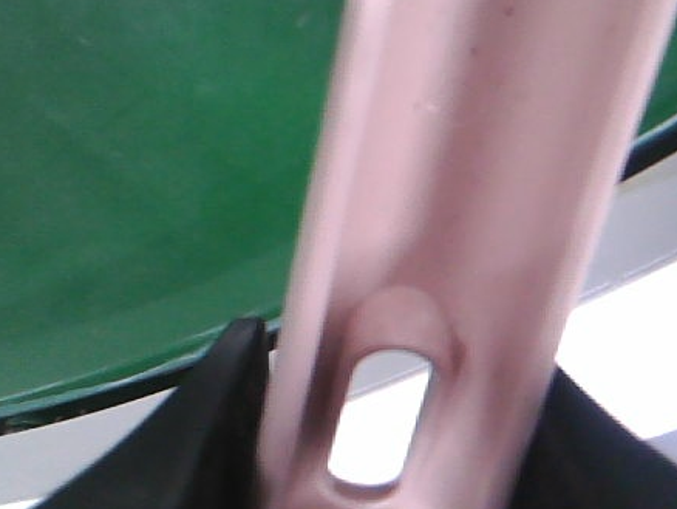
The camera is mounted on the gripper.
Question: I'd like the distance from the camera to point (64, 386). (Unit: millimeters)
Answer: It's 302 mm away.

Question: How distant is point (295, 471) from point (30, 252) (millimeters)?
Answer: Around 183 mm.

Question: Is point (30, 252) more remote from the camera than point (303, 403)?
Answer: Yes.

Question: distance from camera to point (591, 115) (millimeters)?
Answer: I'd estimate 96 mm.

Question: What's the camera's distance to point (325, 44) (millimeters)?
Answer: I'd say 188 mm.

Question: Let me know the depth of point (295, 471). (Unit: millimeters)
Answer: Depth: 103 mm.

